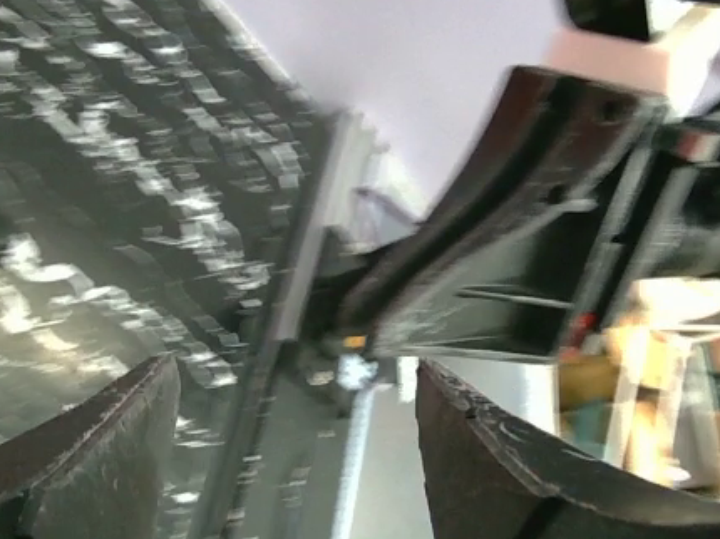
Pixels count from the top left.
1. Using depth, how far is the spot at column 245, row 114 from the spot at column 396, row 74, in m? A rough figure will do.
about 0.24 m
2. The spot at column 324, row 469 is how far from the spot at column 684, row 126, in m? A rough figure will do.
about 0.46 m
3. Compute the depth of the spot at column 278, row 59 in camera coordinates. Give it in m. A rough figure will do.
about 0.77 m
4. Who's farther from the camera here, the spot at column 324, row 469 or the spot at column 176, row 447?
the spot at column 324, row 469
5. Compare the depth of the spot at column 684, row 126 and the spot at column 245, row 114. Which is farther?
the spot at column 245, row 114
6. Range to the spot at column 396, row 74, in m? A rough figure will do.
about 0.83 m
